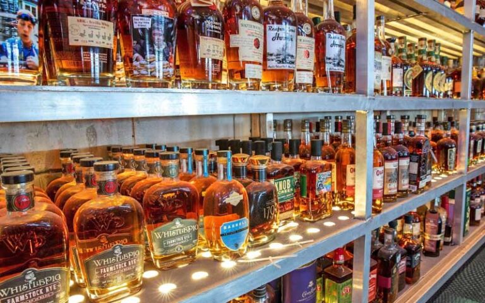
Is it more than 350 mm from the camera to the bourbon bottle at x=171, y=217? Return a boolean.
true
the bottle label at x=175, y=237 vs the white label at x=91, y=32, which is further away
the bottle label
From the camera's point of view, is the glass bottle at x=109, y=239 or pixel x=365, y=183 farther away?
pixel x=365, y=183
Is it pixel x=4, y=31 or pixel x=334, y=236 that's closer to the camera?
pixel x=4, y=31
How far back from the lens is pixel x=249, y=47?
roughly 834 mm
